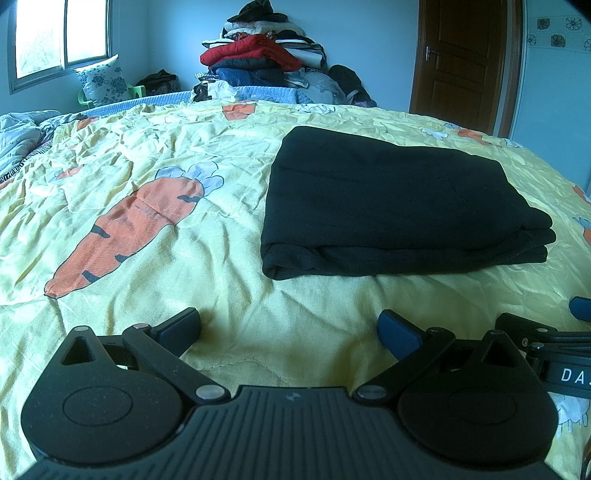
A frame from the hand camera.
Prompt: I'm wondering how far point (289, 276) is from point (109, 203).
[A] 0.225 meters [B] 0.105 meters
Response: A

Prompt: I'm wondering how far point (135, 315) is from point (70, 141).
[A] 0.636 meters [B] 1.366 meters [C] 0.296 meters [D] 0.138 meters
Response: A

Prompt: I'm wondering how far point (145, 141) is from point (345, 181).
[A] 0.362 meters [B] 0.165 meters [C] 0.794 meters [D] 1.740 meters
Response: A

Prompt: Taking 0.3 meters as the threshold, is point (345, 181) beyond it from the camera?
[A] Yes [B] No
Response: B

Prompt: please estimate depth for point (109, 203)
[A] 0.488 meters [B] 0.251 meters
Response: B

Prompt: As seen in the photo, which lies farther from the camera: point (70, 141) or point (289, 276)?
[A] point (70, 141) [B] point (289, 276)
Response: A

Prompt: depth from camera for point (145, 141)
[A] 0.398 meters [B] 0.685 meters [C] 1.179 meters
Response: A

